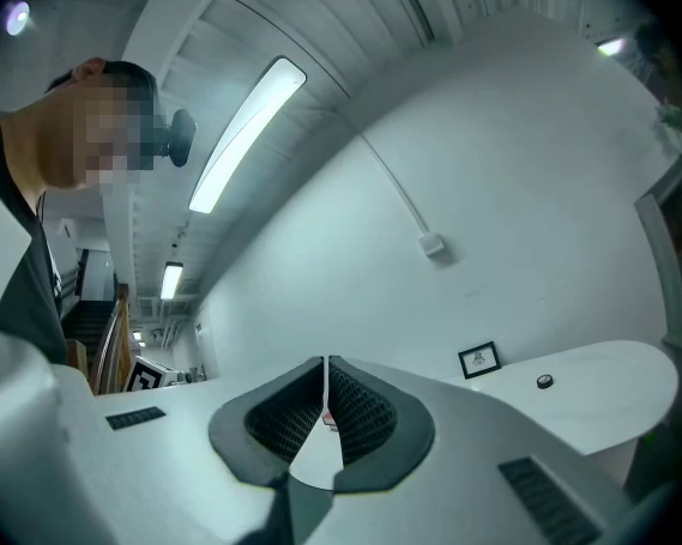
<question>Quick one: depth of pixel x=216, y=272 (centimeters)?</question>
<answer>224.5</answer>
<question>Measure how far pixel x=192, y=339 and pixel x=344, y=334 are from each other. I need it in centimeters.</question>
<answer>403.7</answer>
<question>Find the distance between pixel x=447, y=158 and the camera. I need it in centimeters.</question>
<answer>73.6</answer>
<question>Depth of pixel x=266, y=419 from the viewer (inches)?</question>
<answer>2.4</answer>
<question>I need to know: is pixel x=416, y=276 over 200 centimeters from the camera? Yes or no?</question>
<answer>No.</answer>
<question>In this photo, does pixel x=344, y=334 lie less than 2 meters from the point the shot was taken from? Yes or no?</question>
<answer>Yes.</answer>
